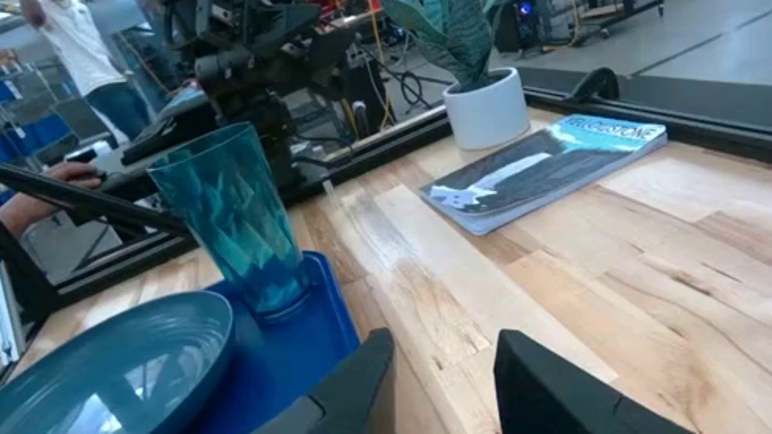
(1) Say how far the tool tip is from the cup at x=210, y=175.
Solution: around 12.3 in
